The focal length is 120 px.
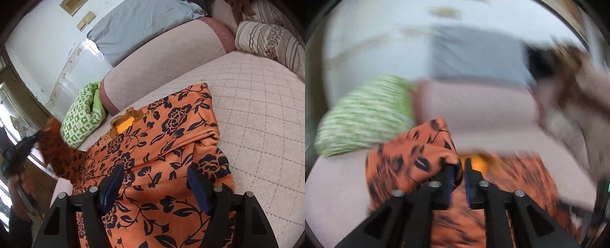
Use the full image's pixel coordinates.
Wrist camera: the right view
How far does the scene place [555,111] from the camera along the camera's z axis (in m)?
0.461

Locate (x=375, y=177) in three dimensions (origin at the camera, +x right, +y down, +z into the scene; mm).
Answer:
(-82, 48, 89)

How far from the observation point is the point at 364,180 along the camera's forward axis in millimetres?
246

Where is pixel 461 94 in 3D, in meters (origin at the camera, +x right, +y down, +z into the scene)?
(0.016, -0.154, 0.492)

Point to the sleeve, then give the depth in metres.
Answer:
(419, 158), 0.094 metres

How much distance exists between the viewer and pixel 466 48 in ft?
1.533

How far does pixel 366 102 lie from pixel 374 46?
0.438m

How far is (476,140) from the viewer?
460 mm

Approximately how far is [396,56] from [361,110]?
392 millimetres

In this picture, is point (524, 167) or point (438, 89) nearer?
point (524, 167)

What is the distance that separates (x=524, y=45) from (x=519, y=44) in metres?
0.041

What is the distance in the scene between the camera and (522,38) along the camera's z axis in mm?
456

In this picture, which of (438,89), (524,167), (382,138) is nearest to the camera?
(524,167)

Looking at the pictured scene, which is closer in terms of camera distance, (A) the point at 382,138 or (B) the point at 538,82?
(A) the point at 382,138

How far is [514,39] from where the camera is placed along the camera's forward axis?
0.454 m

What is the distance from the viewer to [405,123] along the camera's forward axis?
412 mm

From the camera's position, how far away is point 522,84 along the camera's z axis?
0.568 metres

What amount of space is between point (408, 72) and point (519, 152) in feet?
2.215
